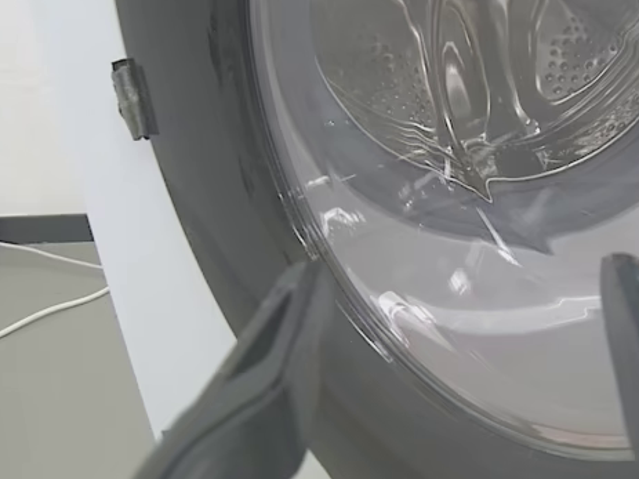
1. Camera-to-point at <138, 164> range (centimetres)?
About 49 cm
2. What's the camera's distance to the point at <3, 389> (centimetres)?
About 95 cm
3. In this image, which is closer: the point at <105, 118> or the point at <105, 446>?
The point at <105, 118>
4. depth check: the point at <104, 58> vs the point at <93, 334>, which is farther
The point at <93, 334>
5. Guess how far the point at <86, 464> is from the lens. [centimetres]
About 82 cm
